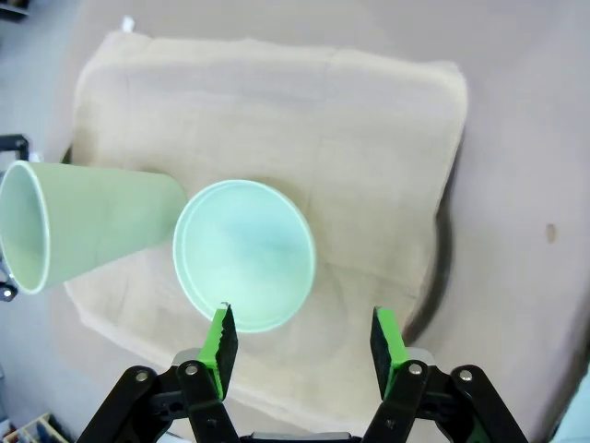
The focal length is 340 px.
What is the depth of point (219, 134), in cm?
28.5
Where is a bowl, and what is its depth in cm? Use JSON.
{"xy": [244, 256], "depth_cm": 28.1}
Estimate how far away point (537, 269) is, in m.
0.224
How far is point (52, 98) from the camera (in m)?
0.366
